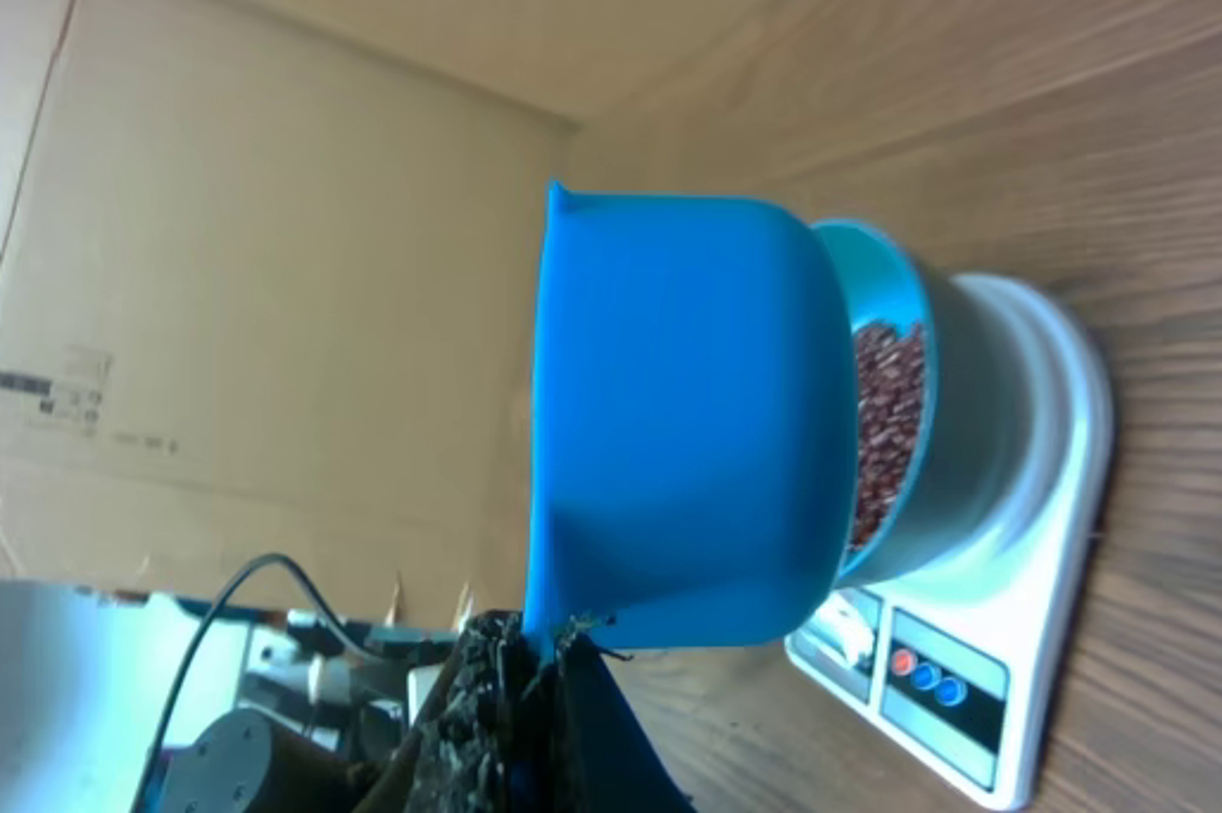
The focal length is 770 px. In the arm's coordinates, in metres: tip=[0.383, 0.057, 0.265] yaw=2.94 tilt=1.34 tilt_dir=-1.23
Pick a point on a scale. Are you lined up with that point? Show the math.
Scale: pixel (930, 647)
Where the gripper would land if lowered straight down: right of the picture
Offset right in the picture ~ -0.163 m
Offset up in the picture ~ 0.065 m
Picture right, in the arm's axes = (cos(yaw), sin(yaw)) = (cos(2.94), sin(2.94)) = (-0.980, 0.200)
Picture up, in the arm's axes = (-sin(yaw), cos(yaw)) = (-0.200, -0.980)
Move = offset right * picture right + offset up * picture up = -0.163 * (-0.980, 0.200) + 0.065 * (-0.200, -0.980) = (0.147, -0.096) m
New position = tip + move = (0.383, 0.057) + (0.147, -0.096) = (0.530, -0.039) m
Length of the move = sqrt(0.147**2 + (-0.096)**2) = 0.176 m
Lined up (within 0.02 m)? 0.176 >= 0.02, so no
